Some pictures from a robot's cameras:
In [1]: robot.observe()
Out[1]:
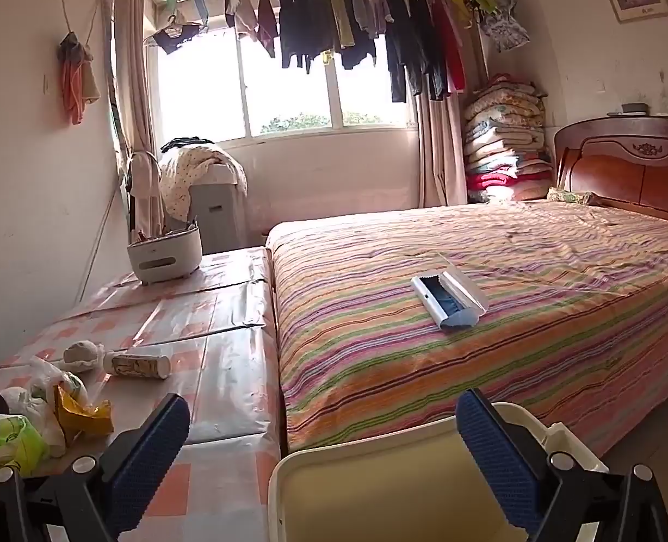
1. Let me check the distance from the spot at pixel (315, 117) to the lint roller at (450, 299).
I get 2.678 metres.
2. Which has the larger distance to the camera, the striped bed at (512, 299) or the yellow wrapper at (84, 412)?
The striped bed is more distant.
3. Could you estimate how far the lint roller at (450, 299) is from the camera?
Roughly 0.466 metres from the viewpoint.
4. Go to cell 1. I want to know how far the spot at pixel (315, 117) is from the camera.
Roughly 2.729 metres.
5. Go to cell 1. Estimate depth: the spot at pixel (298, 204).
The spot at pixel (298, 204) sits about 2.825 metres away.
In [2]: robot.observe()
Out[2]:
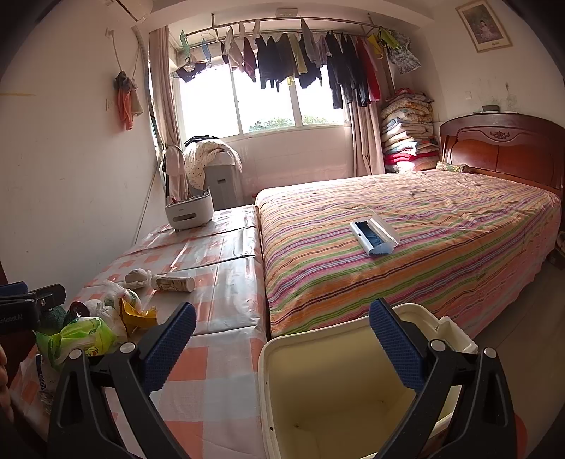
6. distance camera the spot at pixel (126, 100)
I'd say 0.879 metres.
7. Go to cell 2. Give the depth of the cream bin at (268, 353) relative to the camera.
Looks like 0.224 metres.
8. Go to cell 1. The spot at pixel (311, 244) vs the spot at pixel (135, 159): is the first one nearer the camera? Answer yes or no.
yes
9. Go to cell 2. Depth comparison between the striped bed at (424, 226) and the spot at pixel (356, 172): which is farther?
The spot at pixel (356, 172) sits farther back.
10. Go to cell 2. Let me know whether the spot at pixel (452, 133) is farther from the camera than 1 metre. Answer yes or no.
yes
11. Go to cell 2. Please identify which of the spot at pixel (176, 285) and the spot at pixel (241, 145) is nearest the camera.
Going with the spot at pixel (176, 285).
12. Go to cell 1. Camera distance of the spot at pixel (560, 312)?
Its depth is about 0.404 metres.
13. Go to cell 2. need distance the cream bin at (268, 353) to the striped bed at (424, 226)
I'd say 0.485 metres.
